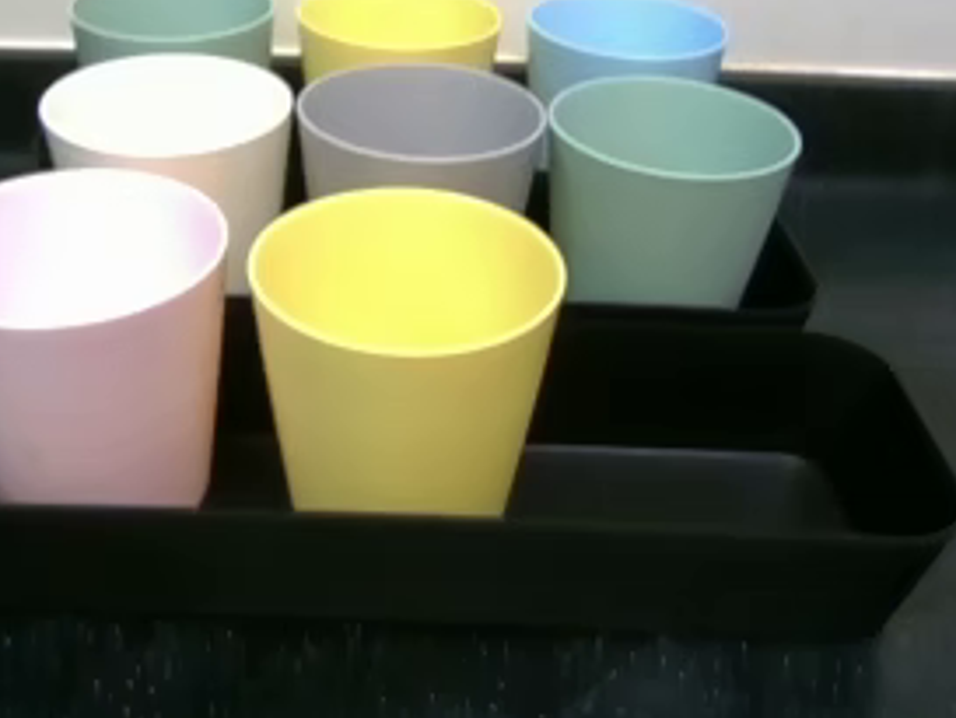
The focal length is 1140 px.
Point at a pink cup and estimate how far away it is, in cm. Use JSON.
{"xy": [57, 264], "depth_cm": 30.0}
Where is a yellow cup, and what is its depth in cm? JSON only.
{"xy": [407, 278], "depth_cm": 30.2}
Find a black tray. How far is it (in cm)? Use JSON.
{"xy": [740, 499], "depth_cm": 33.8}
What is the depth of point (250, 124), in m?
0.355
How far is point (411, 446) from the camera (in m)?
0.255
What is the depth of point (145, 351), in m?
0.259
